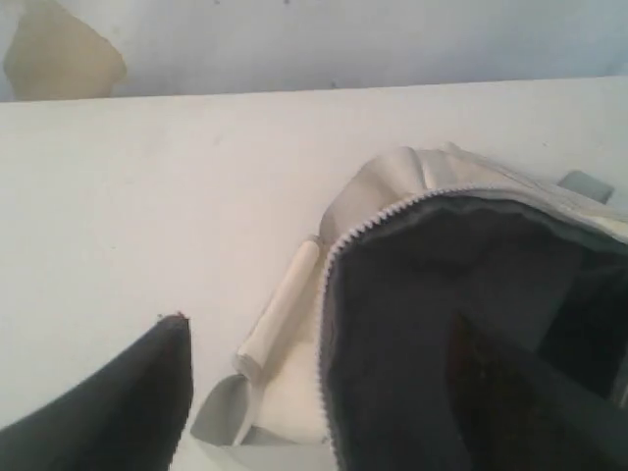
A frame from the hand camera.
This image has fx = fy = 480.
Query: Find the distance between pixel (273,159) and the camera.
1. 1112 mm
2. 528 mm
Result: 2. 528 mm
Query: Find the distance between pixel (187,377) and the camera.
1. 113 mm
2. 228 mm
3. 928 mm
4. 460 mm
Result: 1. 113 mm
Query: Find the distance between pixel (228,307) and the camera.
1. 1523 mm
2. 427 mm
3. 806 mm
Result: 2. 427 mm
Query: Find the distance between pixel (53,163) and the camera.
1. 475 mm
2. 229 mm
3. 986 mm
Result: 1. 475 mm
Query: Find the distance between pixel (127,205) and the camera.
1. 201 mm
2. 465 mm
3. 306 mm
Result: 2. 465 mm
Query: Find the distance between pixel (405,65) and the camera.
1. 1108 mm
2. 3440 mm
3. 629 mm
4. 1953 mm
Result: 3. 629 mm
